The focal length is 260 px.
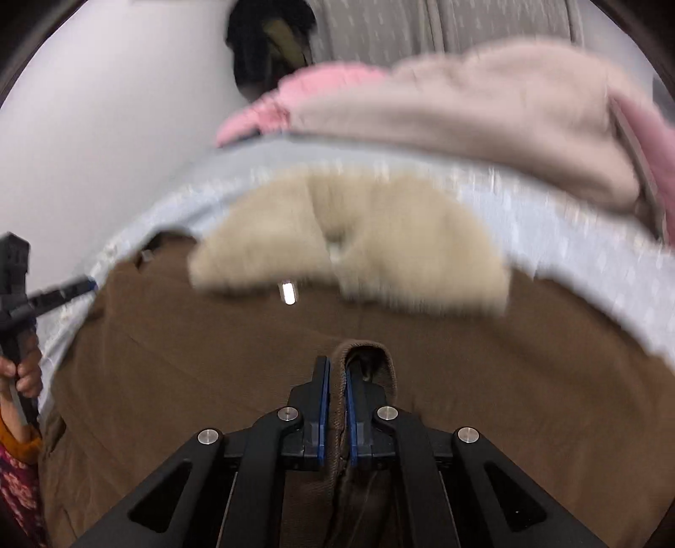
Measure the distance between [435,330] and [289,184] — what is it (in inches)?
6.90

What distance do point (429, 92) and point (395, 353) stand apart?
517 mm

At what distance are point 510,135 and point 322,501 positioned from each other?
0.514 metres

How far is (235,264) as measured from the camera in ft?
0.553

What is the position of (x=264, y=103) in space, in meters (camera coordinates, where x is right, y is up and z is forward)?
(-0.242, 0.616, 0.654)

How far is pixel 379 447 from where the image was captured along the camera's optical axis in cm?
6.7

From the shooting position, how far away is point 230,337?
0.484ft

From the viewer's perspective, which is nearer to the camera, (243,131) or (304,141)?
(304,141)

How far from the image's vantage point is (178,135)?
1.151 meters

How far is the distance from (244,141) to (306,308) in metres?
0.738

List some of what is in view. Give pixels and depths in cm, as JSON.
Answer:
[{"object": "fur collar", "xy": [349, 249], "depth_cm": 16.2}]

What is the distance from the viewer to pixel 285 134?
61.2cm

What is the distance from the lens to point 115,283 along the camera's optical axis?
198 millimetres

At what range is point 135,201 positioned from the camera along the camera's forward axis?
3.316ft

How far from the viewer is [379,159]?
0.401m

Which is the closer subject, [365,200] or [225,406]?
[225,406]

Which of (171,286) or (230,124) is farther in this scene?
(230,124)

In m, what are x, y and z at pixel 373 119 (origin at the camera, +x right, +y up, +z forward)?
(0.071, 0.364, 0.453)
